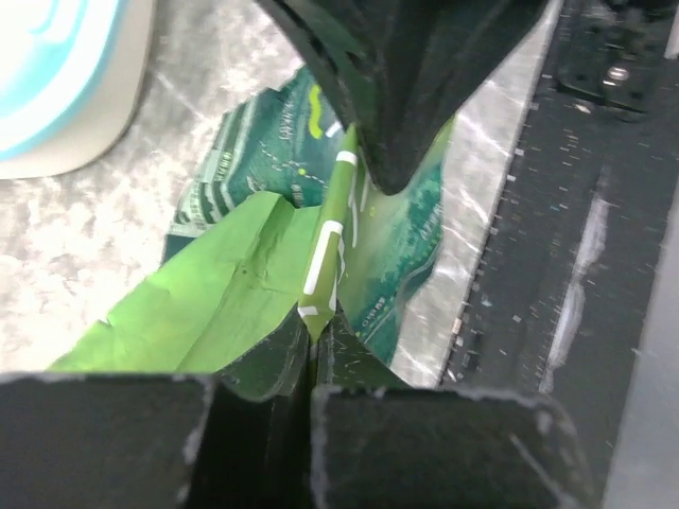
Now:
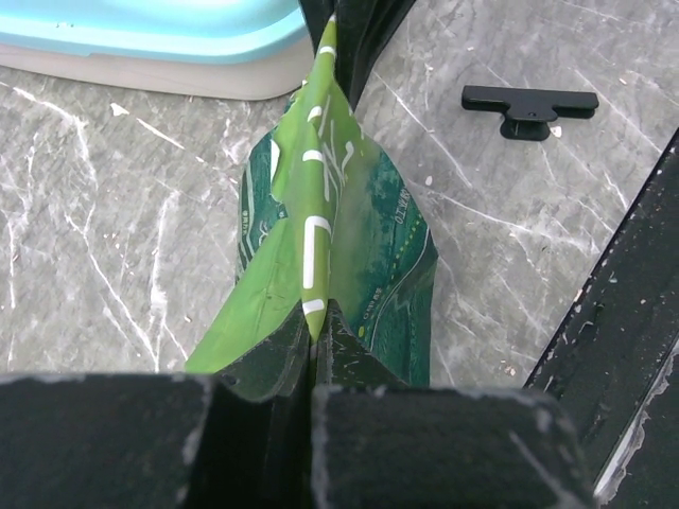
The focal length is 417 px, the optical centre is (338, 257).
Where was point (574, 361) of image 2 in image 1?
hidden
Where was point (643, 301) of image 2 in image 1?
[516, 318]
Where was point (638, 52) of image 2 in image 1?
hidden
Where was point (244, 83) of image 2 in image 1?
[30, 164]
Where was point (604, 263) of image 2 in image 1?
[475, 287]
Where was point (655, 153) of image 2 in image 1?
[502, 157]
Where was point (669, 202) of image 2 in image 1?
[525, 208]
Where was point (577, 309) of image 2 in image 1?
[459, 342]
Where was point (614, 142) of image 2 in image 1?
[463, 152]
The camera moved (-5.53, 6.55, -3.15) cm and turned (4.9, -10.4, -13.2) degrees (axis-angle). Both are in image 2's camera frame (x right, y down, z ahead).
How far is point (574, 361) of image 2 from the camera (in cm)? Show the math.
Same point in image 1: hidden, so can't triangulate
Depth by eye ≈ 27.7 cm
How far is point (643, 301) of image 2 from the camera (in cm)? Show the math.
Same point in image 1: (516, 318)
Lens distortion: small
Without the rotation = (516, 318) rotated by (-4.9, 10.4, 13.2) degrees = (592, 416)
Disparity in y = 416 - 301 = 115 px
Pixels from centre = 416 - 257 = 159 px
Depth = (focal length · move down - pixels from centre · move ahead) / disparity = (417 · 6.55 - 159 · (-3.15)) / 115 = (2731.35 - (-500.85)) / 115 = 3232.2 / 115 = 28.1 cm
